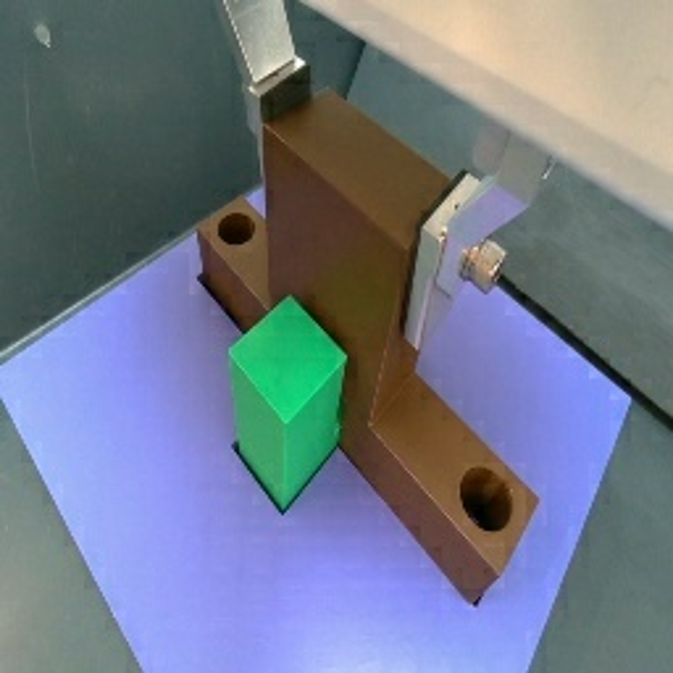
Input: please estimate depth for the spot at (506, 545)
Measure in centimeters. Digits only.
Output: 14.5
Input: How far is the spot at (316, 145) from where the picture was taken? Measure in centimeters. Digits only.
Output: 12.9
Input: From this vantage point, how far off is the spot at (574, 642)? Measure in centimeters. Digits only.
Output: 21.0
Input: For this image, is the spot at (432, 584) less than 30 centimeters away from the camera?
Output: Yes.
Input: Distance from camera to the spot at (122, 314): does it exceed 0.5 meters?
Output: No.
